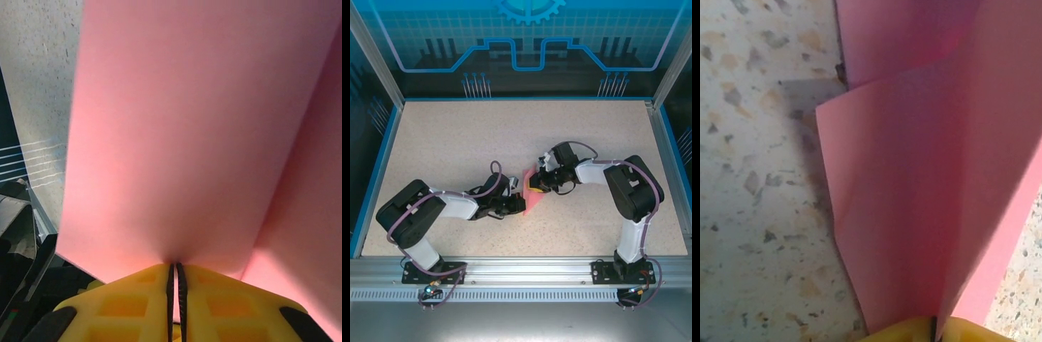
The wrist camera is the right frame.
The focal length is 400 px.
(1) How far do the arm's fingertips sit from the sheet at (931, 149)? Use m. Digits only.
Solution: 0.044
